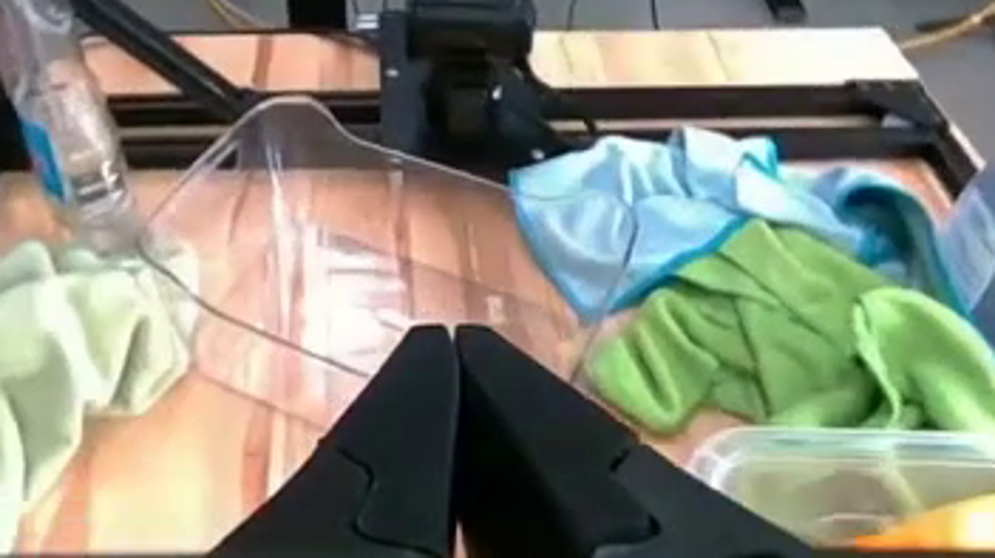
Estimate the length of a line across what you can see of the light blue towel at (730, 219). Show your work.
Physical size ≈ 25.3 cm
Edge pixels: (521, 228), (929, 212)
Size in the image = √((929 - 521)² + (228 - 212)²) = 408 px
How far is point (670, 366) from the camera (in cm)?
55.0
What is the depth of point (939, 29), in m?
2.330
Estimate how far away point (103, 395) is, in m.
0.521
